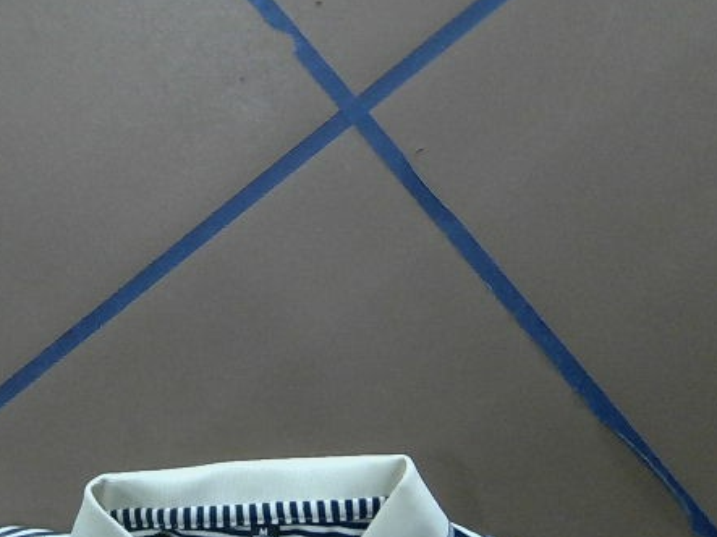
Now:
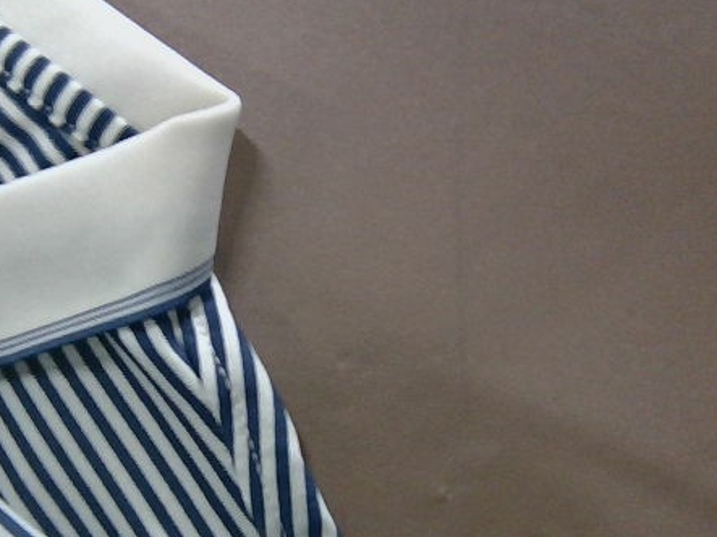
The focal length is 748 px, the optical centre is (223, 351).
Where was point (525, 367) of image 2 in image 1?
out of view
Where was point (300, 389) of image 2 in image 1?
out of view
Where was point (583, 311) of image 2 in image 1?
out of view
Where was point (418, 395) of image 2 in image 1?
out of view
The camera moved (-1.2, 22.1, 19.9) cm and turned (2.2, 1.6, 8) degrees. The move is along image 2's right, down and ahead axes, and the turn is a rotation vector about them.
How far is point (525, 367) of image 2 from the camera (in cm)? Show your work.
Match in image 1: out of view, so can't triangulate
Depth by eye ≈ 16.4 cm
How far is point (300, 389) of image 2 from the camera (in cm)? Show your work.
Match in image 1: out of view, so can't triangulate
Depth by eye ≈ 17.1 cm
